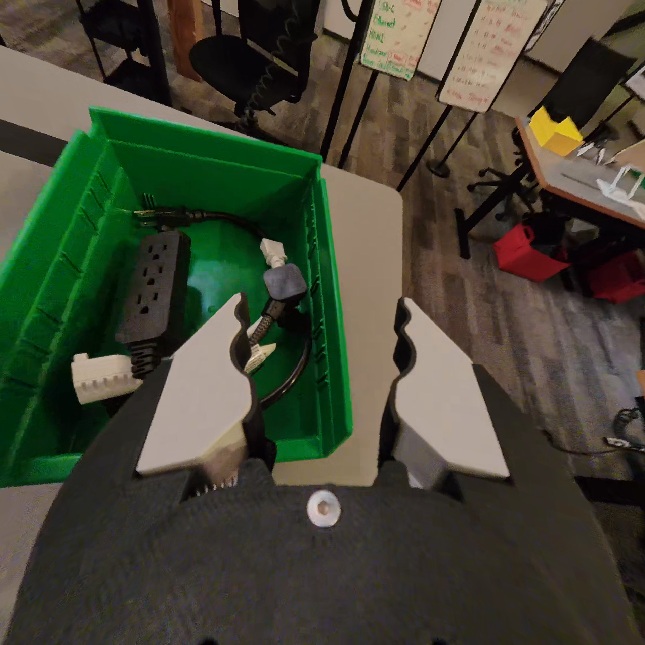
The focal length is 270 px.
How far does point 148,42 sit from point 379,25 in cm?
134.9

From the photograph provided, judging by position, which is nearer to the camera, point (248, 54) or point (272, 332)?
point (272, 332)

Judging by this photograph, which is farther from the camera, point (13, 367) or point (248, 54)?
point (248, 54)

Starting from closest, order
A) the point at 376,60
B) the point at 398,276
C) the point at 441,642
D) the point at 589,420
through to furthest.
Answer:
1. the point at 441,642
2. the point at 398,276
3. the point at 376,60
4. the point at 589,420

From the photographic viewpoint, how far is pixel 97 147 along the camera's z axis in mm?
241

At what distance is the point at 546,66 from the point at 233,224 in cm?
753.5

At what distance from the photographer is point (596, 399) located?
1.85m

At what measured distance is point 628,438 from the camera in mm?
1765

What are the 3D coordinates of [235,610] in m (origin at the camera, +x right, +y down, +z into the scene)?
(-0.012, 0.041, 0.039)

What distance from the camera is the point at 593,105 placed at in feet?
6.94

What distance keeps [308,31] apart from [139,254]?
6.057ft

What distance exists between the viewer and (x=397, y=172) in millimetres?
2433

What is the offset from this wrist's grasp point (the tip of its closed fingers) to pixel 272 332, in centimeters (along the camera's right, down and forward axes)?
(-5.5, 2.5, 14.3)

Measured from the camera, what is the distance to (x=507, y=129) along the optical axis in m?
3.53

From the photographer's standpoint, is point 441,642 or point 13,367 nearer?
point 441,642

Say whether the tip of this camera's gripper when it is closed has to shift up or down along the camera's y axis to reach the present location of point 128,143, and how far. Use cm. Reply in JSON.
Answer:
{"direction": "up", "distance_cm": 15.5}

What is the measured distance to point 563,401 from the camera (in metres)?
1.77

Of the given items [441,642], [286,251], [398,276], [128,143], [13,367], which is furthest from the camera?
[398,276]

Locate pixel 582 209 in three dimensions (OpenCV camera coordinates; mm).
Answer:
(1569, -684, 1632)

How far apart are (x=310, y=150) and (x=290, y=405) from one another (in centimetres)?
246.4

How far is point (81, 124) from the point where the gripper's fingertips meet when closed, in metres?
0.45

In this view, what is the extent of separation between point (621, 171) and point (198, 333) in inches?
98.28

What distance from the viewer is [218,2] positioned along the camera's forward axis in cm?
141.8

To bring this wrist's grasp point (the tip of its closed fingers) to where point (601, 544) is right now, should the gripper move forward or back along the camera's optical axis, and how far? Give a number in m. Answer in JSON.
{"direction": "back", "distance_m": 0.104}

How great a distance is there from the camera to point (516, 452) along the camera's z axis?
0.06 m

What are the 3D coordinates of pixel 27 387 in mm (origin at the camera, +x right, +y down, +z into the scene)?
(-190, 42, 175)

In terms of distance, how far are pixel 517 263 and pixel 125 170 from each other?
2519 millimetres
